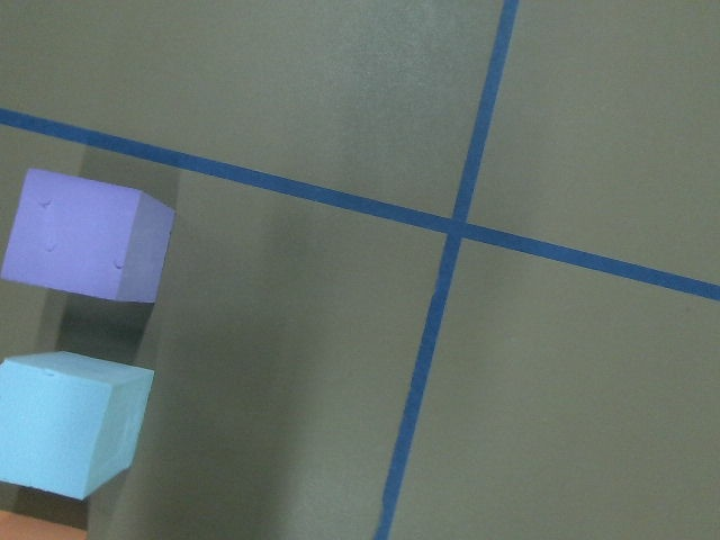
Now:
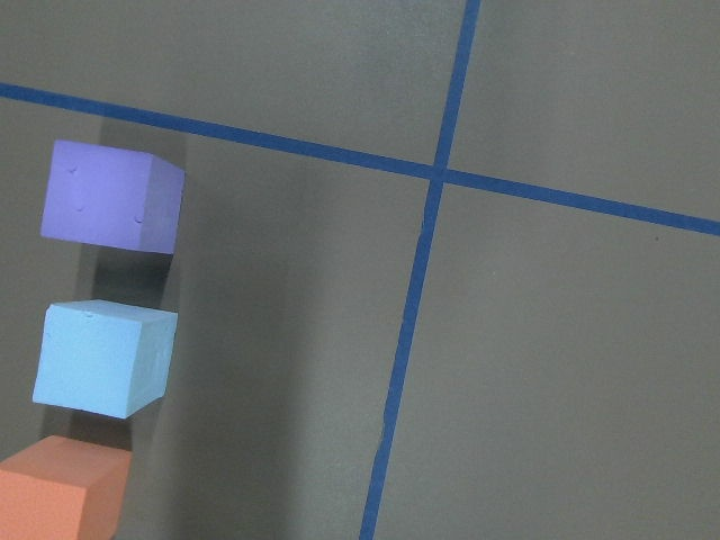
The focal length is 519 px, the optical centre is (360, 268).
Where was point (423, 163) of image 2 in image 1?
[441, 216]
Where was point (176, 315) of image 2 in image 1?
[152, 373]
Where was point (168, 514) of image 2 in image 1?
out of view
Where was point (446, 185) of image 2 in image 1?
[464, 240]
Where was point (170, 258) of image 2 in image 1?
[150, 307]
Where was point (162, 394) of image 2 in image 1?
[128, 464]
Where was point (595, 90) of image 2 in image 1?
[625, 148]
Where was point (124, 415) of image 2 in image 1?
[81, 494]
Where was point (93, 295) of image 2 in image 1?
[57, 347]
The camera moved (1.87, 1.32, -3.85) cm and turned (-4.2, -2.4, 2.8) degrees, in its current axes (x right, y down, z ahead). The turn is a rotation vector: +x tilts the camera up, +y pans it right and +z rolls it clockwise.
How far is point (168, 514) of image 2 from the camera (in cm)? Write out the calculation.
Same point in image 1: out of view, so can't triangulate
Depth by eye ≈ 37.6 cm
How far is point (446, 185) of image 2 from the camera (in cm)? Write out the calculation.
Same point in image 1: (464, 240)
Lens distortion: small
Corrected for the turn = (464, 240) rotated by (4.2, 2.4, -2.8) degrees = (485, 196)
Parallax in x = 485 - 446 = 39 px
Pixels from centre = 485 - 360 = 125 px
Depth = (focal length · move right - pixels from centre · move ahead) / parallax = (519 · 1.87 - 125 · (-3.85)) / 39 = (970.53 - (-481.25)) / 39 = 1451.78 / 39 = 37.2 cm
